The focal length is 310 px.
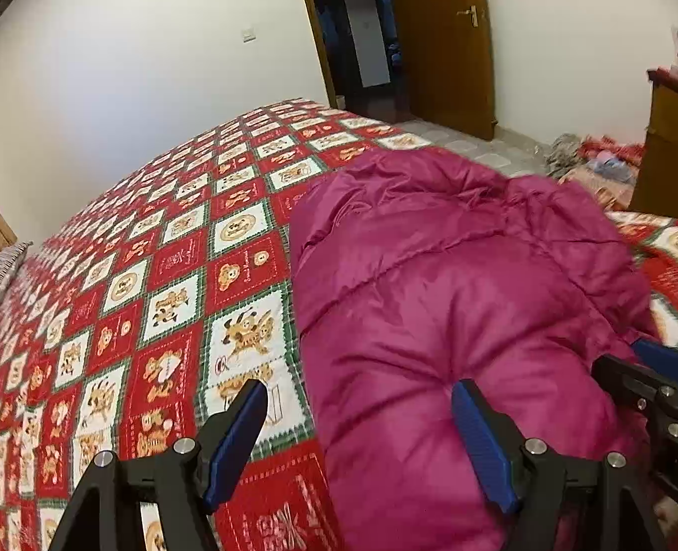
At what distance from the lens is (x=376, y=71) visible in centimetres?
330.7

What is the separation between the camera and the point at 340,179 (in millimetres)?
226

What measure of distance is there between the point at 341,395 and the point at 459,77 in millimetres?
2330

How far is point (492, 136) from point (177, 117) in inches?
81.90

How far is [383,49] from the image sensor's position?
10.316 ft

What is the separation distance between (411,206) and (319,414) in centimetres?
12.9

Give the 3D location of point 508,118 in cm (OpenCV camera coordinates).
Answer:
(110.0, -108.6, 165.5)

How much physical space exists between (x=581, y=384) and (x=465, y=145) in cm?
209.4

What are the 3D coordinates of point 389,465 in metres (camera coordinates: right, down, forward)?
(0.018, 0.069, 0.097)

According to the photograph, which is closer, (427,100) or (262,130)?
(262,130)

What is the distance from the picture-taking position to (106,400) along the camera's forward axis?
22.9 centimetres

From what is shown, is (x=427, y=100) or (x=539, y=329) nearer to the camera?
(x=539, y=329)

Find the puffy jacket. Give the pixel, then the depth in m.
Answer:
(454, 277), 0.133 m

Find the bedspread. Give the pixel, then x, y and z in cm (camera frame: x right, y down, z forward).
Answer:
[165, 307], at (-19.6, 3.2, 30.8)

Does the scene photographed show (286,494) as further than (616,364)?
Yes

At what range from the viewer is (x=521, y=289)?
119 millimetres

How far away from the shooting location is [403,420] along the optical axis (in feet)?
0.342

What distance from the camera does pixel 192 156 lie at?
0.793m

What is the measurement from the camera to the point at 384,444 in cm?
10.3
